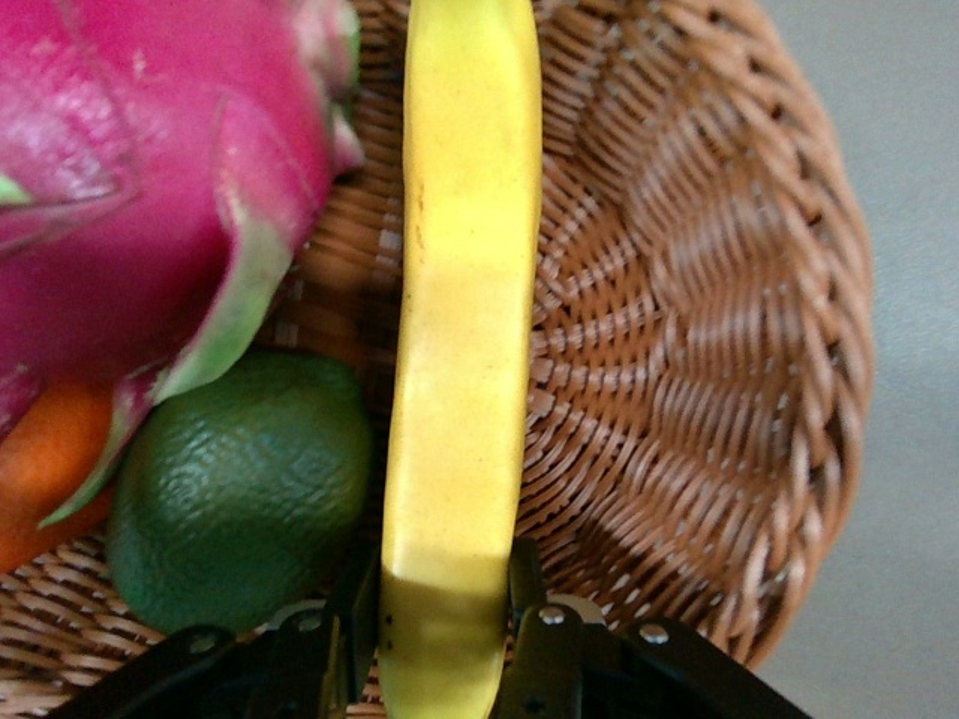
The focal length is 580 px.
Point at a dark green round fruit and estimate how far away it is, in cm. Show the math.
Pixel: (240, 487)
Edges: (118, 470), (358, 518)
Apparent size = √((358 - 118)² + (518 - 470)²) = 245 px
Actual size ≈ 6.4 cm
Depth = focal length × actual size / apparent size = 580 × 6.4 / 245 = 15.2 cm
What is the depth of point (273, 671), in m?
0.097
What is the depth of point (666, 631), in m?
0.108
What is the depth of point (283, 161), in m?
0.121
